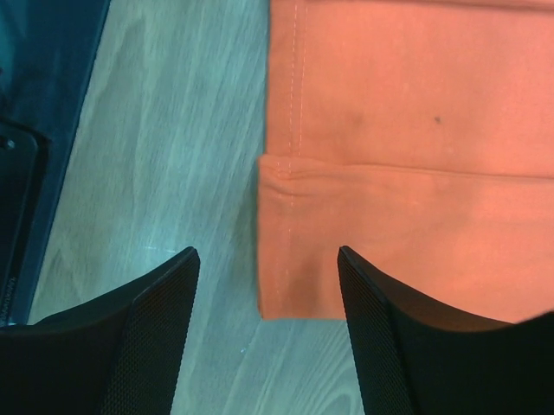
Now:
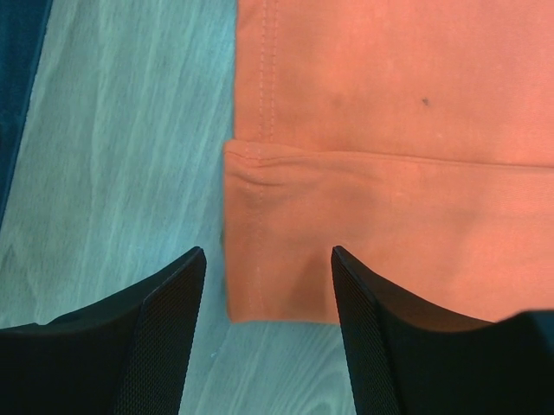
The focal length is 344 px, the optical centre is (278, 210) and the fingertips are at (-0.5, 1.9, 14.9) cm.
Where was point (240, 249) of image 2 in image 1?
[271, 253]
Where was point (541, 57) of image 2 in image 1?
[540, 80]
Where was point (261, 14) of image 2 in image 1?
[291, 42]
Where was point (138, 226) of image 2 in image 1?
[175, 233]
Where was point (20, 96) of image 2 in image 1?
[70, 114]
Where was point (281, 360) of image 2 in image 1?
[306, 355]
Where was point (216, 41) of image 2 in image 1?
[250, 67]
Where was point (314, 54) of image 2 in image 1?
[338, 77]
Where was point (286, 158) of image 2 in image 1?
[313, 171]
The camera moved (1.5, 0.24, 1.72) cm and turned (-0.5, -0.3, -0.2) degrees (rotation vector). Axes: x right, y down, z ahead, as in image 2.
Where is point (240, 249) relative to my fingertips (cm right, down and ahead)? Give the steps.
In image 1: (271, 253)
Lens distortion: small
Corrected for the turn = (271, 253) rotated by (0.5, 0.3, 0.2) degrees = (273, 250)
Parallax in x = 273 - 240 = 33 px
Pixels from centre = 273 - 278 = -5 px
Depth = (focal length * move right - pixels from centre * move ahead) / parallax = (344 * 1.5 - (-5) * 1.72) / 33 = (516 - (-8.6)) / 33 = 524.6 / 33 = 15.9 cm
Right of the camera = (x - centre x) * depth / focal length = (240 - 278) * 15.9 / 344 = -1.8 cm
Down from the camera = (y - centre y) * depth / focal length = (249 - 210) * 15.9 / 344 = 1.8 cm
Offset = (right, down, depth) - fingertips = (-1.8, 1.8, 15.9) - (-0.5, 1.9, 14.9) = (-1.3, -0.1, 1.0) cm
Between the fingers? maybe
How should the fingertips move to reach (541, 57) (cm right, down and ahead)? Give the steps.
In image 1: (540, 80)
Lens distortion: small
Corrected for the turn = (540, 80) rotated by (0.5, 0.3, 0.2) degrees = (544, 77)
Parallax in y = 77 - 57 = 20 px
Pixels from centre = 77 - 210 = -133 px
Depth = (focal length * move down - pixels from centre * move ahead) / parallax = (344 * 0.24 - (-133) * 1.72) / 20 = (82.56 - (-228.76)) / 20 = 311.32 / 20 = 15.6 cm
Right of the camera: about 12.1 cm
Down from the camera: about -7.0 cm
Offset = (right, down, depth) - fingertips = (12.1, -7.0, 15.6) - (-0.5, 1.9, 14.9) = (12.6, -8.9, 0.7) cm
Between the fingers? no
